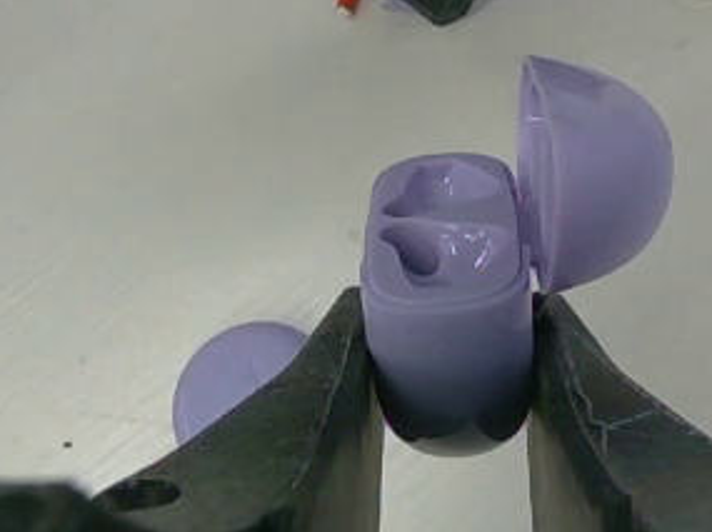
Point x=623, y=111 and point x=293, y=303: which of them is farther from the lens? Return JSON.
Answer: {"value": "point x=293, y=303"}
Along the viewing direction, how far away is point x=410, y=295 in cm? A rough figure will do. Return JSON.
Answer: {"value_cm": 11}
Estimate the camera's range to point x=308, y=510. (Unit: cm) A rough figure will do. Return JSON.
Answer: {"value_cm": 7}
Please identify which of point x=423, y=425 and point x=281, y=350 is nearest the camera. Return JSON.
Answer: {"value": "point x=423, y=425"}
Depth of point x=166, y=196 from the viewer in cm? A rough figure will do. Return JSON.
Answer: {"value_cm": 33}
Between point x=166, y=196 and point x=293, y=303, how far is it in cm? A rough figure will do. Return JSON.
Answer: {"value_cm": 6}
